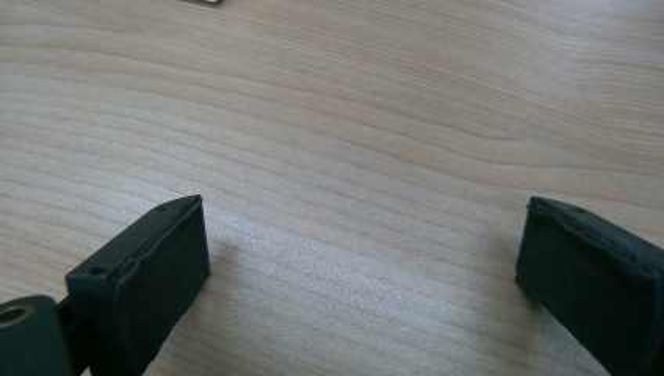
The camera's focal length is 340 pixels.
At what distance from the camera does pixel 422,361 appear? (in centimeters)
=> 8.9
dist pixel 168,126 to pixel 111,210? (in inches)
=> 1.4
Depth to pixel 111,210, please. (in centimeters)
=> 10.8
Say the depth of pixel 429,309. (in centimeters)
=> 9.5
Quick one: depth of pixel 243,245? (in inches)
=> 4.1
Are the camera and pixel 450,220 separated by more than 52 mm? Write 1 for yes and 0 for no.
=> 1
